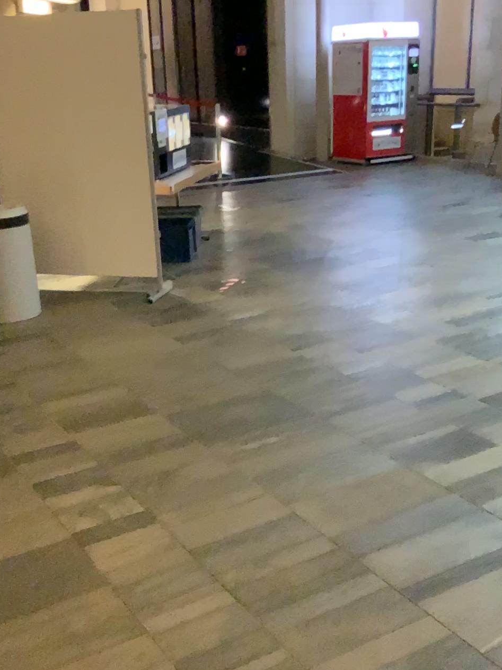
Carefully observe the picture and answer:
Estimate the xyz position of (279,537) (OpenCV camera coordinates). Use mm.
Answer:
(100, 726, 2987)

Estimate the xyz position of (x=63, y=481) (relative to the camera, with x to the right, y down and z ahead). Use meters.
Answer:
(-0.77, 0.61, 3.45)

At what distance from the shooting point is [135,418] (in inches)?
160

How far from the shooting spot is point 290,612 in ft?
8.39

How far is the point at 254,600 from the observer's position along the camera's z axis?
2625mm

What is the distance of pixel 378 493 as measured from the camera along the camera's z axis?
3.26m

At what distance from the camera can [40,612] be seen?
2601 millimetres

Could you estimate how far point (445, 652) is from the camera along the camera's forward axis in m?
2.35

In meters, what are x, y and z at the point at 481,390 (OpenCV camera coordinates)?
(1.15, 0.28, 4.20)

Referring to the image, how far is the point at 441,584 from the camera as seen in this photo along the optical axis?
8.74 ft

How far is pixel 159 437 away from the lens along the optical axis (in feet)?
12.6

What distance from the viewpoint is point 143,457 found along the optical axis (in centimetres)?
365
